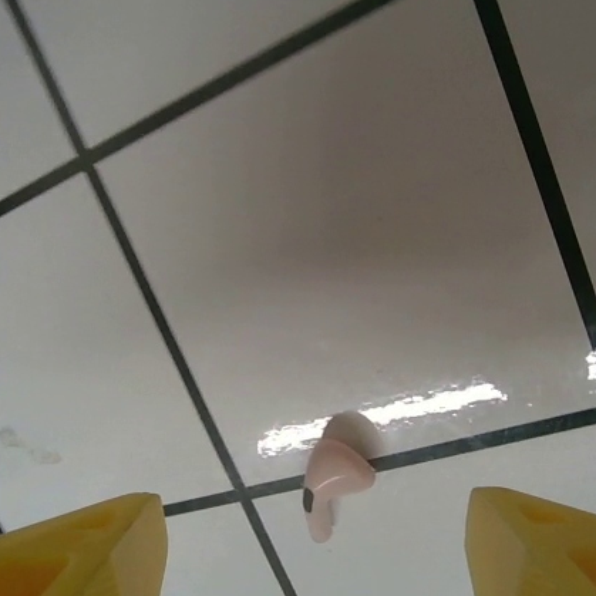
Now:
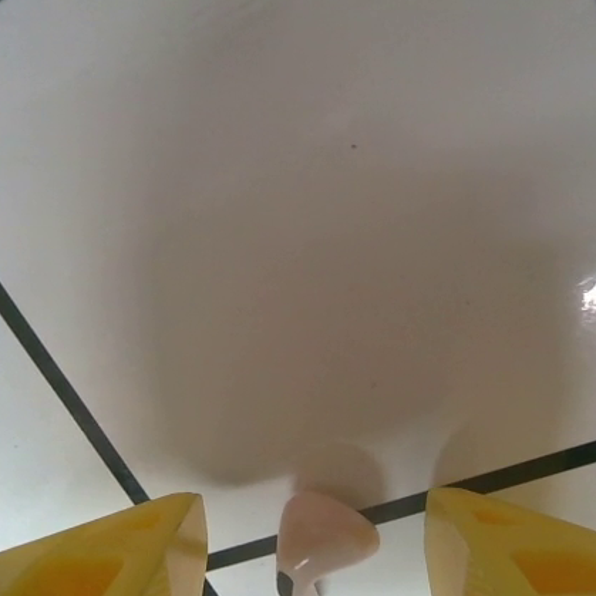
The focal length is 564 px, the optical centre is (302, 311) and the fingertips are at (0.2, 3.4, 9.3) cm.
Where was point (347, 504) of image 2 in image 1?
[357, 452]
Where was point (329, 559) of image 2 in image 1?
[341, 485]
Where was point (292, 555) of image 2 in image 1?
[315, 478]
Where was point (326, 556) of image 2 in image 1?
[339, 483]
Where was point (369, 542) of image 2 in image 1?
[368, 476]
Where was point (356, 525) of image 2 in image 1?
[360, 463]
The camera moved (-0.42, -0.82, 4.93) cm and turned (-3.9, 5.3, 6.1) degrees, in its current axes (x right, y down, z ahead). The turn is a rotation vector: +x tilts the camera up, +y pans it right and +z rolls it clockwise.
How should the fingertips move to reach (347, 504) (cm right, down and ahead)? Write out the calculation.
Match in image 1: (357, 452)
Lens distortion: small
Corrected for the turn = (357, 452) rotated by (3.9, -5.3, -6.1) degrees = (317, 407)
Shift in y = 407 - 504 = -97 px
Pixels from centre = 407 - 311 = 96 px
Depth = (focal length × move down - pixels from centre × move ahead) / shift = (564 × (-0.82) - 96 × 4.93) / (-97) = (-462.48 - 473.28) / (-97) = -935.76 / (-97) = 9.6 cm
Right of the camera = (x - centre x) × depth / focal length = (347 - 302) × 9.6 / 564 = 0.8 cm
Down from the camera = (y - centre y) × depth / focal length = (504 - 311) × 9.6 / 564 = 3.3 cm
Offset = (right, down, depth) - fingertips = (0.8, 3.3, 9.6) - (0.2, 3.4, 9.3) = (0.6, -0.1, 0.3) cm
Would closing now pinch that exact spot? yes
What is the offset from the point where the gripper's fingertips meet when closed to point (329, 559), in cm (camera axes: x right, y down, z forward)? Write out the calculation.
Match in image 1: (341, 485)
Lens distortion: small
Corrected for the turn = (341, 485) rotated by (3.9, -5.3, -6.1) degrees = (304, 441)
Shift in y = 441 - 559 = -118 px
Pixels from centre = 441 - 311 = 130 px
Depth = (focal length × move down - pixels from centre × move ahead) / shift = (564 × (-0.82) - 130 × 4.93) / (-118) = (-462.48 - 640.9) / (-118) = -1103.38 / (-118) = 9.4 cm
Right of the camera = (x - centre x) × depth / focal length = (329 - 302) × 9.4 / 564 = 0.5 cm
Down from the camera = (y - centre y) × depth / focal length = (559 - 311) × 9.4 / 564 = 4.1 cm
Offset = (right, down, depth) - fingertips = (0.5, 4.1, 9.4) - (0.2, 3.4, 9.3) = (0.3, 0.7, 0.1) cm
Would closing now pinch that exact spot? yes
